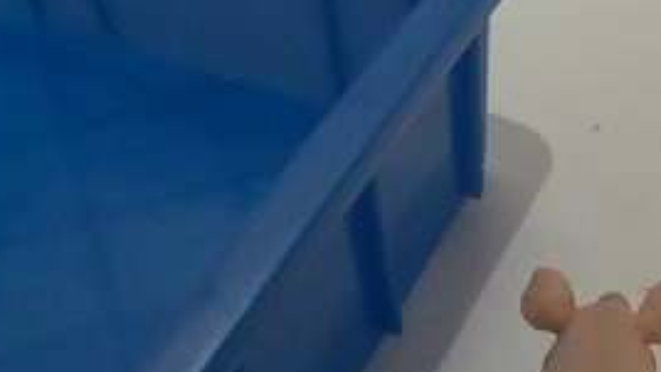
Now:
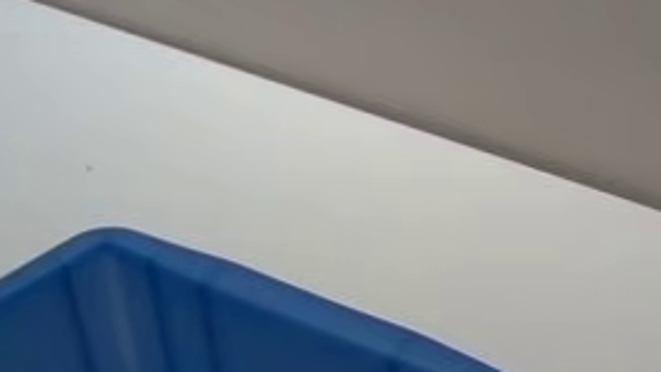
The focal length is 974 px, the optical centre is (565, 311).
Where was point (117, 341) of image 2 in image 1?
out of view
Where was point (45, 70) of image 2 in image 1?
out of view
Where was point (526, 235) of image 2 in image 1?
out of view
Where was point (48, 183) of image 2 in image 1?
out of view
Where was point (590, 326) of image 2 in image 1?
out of view
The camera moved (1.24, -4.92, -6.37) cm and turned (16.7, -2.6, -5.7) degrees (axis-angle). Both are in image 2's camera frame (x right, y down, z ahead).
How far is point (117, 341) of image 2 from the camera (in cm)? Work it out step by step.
In image 1: out of view, so can't triangulate
Depth by eye ≈ 33.7 cm
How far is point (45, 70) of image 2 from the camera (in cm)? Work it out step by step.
In image 1: out of view, so can't triangulate
Depth by eye ≈ 57.0 cm
